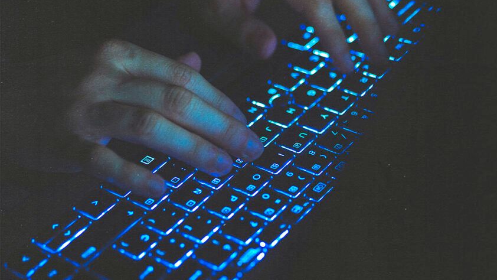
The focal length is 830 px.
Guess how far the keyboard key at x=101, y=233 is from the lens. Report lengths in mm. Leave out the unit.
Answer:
375
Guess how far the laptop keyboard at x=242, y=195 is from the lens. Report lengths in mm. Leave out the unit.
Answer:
389
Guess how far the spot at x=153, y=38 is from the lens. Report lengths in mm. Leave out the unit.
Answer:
506
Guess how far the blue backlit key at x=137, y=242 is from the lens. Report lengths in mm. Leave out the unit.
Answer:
371
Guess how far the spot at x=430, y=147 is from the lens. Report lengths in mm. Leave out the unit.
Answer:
414
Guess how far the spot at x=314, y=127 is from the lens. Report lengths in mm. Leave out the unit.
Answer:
427
